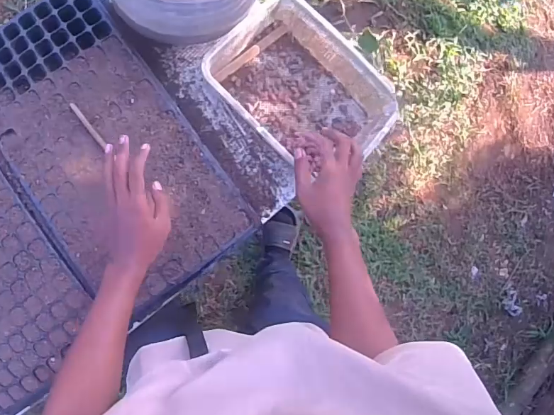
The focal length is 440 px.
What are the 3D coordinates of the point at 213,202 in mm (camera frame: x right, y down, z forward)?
(-96, -8, 657)

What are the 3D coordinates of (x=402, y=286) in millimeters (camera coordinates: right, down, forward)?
(490, 306, 1627)

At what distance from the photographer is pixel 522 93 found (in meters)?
1.82

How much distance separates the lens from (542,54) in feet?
6.18

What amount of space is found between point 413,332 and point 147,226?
4.663 ft

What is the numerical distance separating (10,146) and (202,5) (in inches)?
14.48

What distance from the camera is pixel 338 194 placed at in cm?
57.0

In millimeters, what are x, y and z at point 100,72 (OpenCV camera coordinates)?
(-273, -211, 616)

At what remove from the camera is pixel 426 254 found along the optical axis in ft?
5.38

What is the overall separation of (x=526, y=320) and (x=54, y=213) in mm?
2014

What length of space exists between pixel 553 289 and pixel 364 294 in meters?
1.88

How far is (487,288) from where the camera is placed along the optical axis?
1722mm

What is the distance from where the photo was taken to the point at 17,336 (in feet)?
1.87

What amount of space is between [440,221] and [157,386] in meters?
1.46

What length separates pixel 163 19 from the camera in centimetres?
56.8

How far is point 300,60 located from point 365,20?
889 mm

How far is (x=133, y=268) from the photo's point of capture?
50.7 cm

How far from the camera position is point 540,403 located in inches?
69.69
